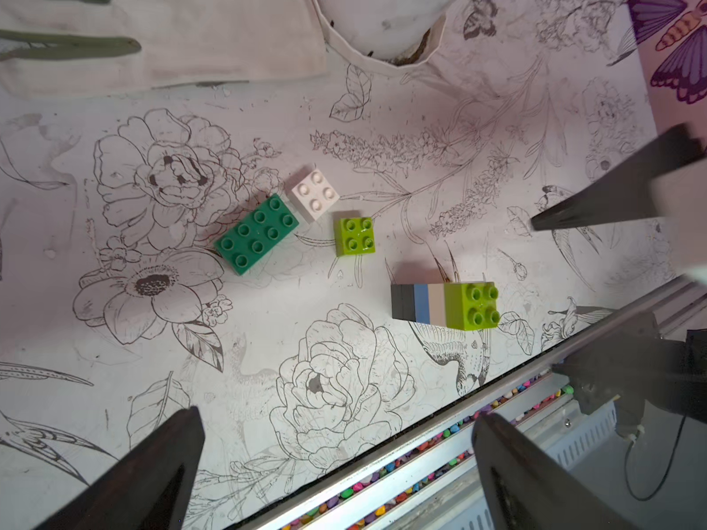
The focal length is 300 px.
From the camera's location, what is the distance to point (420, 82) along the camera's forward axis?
0.328m

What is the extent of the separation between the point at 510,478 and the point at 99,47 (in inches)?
12.96

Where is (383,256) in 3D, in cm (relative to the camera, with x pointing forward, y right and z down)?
(29.8, 2.9, -0.8)

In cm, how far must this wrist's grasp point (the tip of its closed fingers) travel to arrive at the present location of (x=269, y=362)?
16.9

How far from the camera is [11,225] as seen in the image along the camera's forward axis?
7.40 inches

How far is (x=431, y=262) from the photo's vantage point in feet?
1.049

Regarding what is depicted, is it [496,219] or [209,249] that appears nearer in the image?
[209,249]

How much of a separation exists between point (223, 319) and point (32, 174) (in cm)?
15.8

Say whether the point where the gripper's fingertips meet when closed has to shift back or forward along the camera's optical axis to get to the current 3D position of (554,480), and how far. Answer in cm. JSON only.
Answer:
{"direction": "back", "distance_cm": 2.3}

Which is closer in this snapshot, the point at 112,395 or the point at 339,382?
the point at 112,395

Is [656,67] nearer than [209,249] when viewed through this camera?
No

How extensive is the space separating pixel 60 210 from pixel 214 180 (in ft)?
0.338

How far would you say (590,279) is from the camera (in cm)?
42.3

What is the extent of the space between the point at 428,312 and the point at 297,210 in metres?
0.141

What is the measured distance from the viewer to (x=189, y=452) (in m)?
0.083

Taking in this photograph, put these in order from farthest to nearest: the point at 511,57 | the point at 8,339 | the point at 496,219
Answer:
the point at 511,57 > the point at 496,219 > the point at 8,339

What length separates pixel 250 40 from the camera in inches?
9.90

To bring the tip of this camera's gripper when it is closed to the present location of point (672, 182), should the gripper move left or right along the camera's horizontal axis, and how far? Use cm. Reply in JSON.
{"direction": "right", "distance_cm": 15.5}

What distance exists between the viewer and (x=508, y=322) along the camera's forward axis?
1.175 feet

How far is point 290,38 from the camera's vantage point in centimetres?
26.6

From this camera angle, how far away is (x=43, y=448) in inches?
7.43

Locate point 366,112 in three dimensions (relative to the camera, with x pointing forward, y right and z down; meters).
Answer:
(0.299, 0.012, -0.144)

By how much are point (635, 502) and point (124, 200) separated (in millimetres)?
678

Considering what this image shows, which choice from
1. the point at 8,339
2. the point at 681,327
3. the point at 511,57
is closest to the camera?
the point at 8,339

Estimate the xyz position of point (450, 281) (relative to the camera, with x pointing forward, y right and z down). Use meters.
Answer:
(0.328, 0.105, 0.017)

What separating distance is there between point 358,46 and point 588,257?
15.57 inches

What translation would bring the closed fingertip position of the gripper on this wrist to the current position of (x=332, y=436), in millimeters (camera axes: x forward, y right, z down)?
(170, -16, 93)
